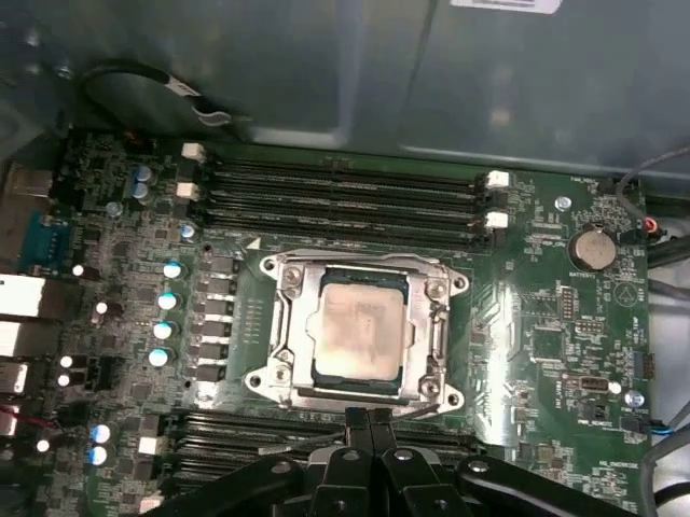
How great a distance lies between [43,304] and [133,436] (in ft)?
0.23

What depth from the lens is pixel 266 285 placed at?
0.686 ft

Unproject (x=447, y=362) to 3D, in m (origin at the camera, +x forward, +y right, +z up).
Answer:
(0.205, 0.051, -0.048)

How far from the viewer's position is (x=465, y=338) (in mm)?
207

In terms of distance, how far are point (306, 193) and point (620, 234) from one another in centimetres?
16.1

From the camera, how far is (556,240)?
0.22 metres

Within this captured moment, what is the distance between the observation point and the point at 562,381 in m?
0.20

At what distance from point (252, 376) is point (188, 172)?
101 millimetres

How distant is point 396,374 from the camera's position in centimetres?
19.6

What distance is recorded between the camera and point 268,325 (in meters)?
0.21

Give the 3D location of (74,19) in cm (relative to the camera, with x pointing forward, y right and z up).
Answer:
(14.4, -9.1, 8.3)

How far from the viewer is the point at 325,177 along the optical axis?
216mm

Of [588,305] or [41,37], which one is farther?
[588,305]

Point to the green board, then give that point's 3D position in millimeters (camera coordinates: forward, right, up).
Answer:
(550,323), at (209, 102, -30)

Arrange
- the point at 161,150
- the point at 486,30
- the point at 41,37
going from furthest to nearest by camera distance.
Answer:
1. the point at 161,150
2. the point at 41,37
3. the point at 486,30

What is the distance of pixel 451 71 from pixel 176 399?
0.601ft

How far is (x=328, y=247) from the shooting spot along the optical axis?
213mm

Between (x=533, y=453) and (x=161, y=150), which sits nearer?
(x=533, y=453)
